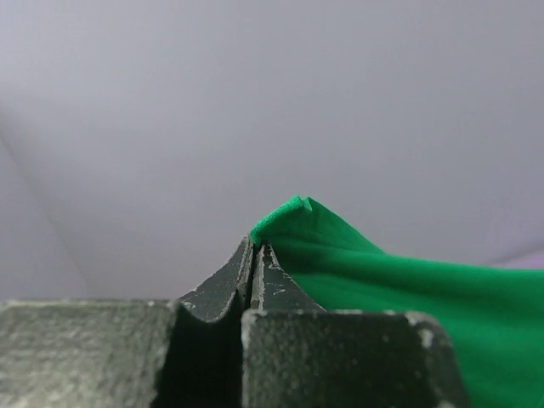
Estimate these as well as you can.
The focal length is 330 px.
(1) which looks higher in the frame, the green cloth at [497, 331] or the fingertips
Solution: the fingertips
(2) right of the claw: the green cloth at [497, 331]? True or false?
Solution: true
